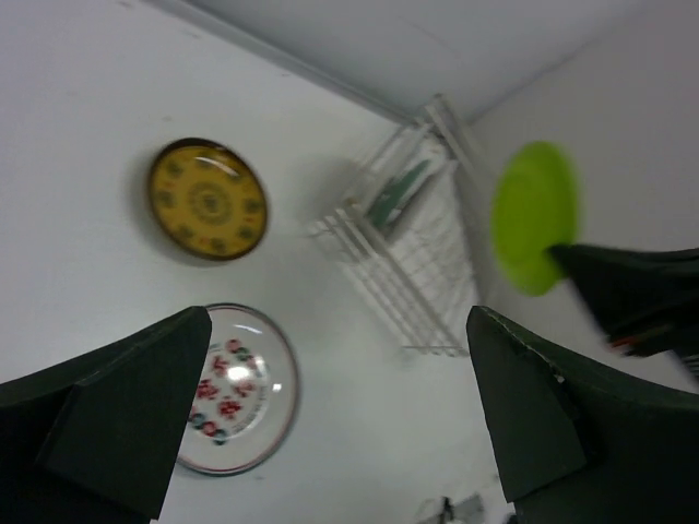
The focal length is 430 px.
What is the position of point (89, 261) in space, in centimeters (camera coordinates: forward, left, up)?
(40.1, 25.0, 0.6)

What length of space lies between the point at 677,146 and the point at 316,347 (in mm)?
652

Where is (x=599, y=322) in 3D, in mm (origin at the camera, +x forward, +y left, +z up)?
(328, -191, -42)

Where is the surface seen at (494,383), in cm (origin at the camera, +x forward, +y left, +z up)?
(12.2, -4.1, -3.3)

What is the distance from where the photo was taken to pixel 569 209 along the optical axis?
13.39 inches

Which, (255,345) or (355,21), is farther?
(355,21)

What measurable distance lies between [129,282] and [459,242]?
644 millimetres

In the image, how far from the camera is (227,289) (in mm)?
494

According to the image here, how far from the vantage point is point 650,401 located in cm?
6.5

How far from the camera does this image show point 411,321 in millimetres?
703

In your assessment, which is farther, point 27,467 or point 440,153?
point 440,153

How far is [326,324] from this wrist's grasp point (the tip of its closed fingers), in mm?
438

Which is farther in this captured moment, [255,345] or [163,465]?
[255,345]

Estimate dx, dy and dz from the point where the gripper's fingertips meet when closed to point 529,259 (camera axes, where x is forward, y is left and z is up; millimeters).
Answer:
(217, -158, 24)

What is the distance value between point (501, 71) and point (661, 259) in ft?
2.201

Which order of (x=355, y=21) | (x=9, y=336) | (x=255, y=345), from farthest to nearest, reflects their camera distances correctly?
(x=355, y=21) → (x=255, y=345) → (x=9, y=336)

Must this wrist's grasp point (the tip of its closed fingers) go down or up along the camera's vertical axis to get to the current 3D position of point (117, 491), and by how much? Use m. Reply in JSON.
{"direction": "down", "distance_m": 0.032}

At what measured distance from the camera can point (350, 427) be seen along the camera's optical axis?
1.839ft

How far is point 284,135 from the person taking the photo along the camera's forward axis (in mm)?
627

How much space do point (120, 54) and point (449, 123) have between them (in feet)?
2.056

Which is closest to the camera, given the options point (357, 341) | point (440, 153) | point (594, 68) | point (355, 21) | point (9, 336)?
point (9, 336)

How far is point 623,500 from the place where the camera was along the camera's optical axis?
0.222ft

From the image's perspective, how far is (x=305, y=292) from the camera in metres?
0.572

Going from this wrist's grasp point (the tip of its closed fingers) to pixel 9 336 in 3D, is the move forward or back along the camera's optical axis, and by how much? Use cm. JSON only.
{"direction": "forward", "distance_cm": 19.6}

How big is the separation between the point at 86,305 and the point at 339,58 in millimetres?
580

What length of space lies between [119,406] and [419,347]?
0.634 metres

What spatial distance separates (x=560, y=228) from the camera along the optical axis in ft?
1.132
